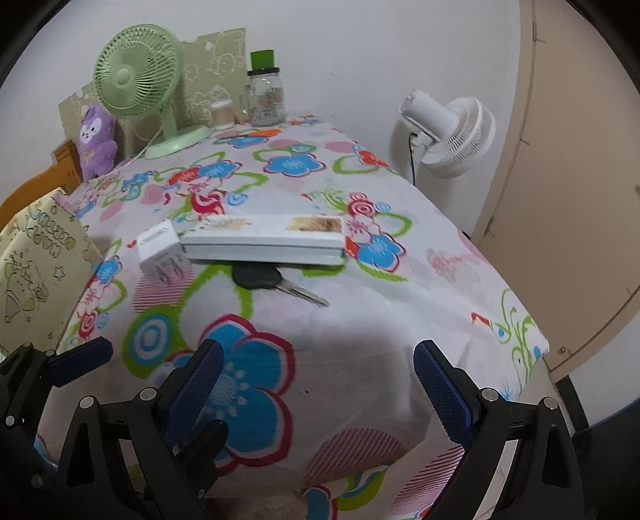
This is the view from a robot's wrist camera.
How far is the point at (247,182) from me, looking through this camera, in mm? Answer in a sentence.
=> The camera sees the point at (247,182) at a depth of 273 millimeters.
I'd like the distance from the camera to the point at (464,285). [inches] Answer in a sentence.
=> The camera is separated from the point at (464,285) by 6.4 inches.
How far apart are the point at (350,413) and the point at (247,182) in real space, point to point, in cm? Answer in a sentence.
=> The segment joining the point at (350,413) and the point at (247,182) has a length of 26.3 centimeters.
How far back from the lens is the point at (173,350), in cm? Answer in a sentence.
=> The point at (173,350) lies at roughly 13.1 centimeters from the camera.
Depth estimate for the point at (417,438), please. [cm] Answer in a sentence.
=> The camera sees the point at (417,438) at a depth of 9.6 centimeters.
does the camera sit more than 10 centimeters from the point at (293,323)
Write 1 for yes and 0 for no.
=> 1
